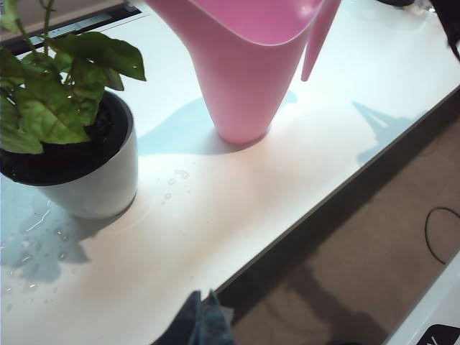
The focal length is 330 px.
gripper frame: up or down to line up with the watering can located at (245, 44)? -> up
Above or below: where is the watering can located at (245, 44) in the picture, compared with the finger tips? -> above
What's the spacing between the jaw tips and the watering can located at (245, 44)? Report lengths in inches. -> 10.9 in
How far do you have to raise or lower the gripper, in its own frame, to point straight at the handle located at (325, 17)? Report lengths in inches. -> up by 2.0 in
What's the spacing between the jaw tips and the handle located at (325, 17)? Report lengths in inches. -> 15.7 in
